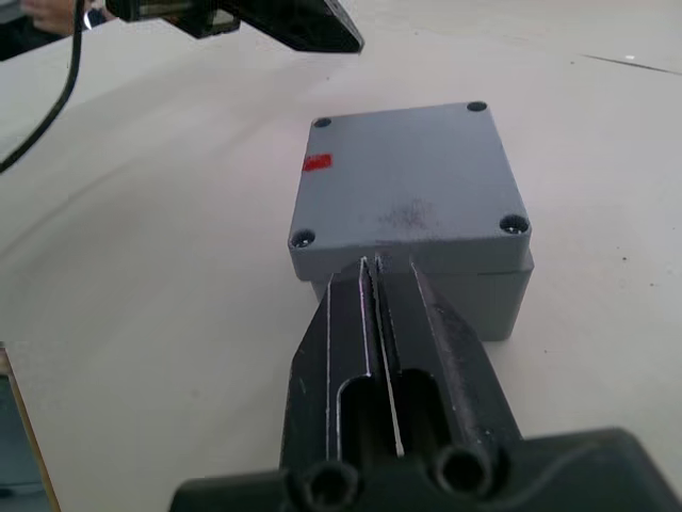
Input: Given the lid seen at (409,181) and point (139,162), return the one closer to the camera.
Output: lid seen at (409,181)
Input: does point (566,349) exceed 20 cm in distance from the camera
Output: No
